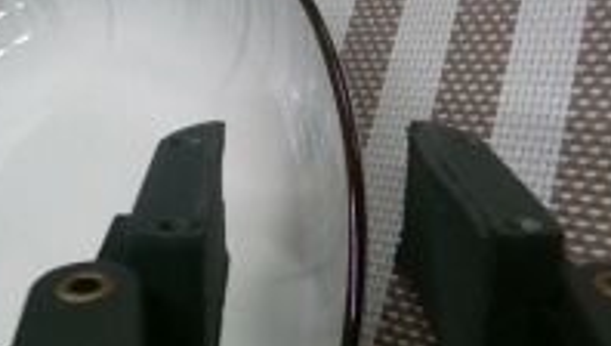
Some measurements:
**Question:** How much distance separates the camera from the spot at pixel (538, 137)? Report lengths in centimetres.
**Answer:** 11.0

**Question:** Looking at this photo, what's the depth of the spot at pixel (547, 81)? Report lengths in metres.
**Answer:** 0.113

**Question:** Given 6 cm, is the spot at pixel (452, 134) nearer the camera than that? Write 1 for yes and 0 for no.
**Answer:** 0

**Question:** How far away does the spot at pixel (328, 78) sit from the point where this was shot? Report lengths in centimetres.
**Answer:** 9.6

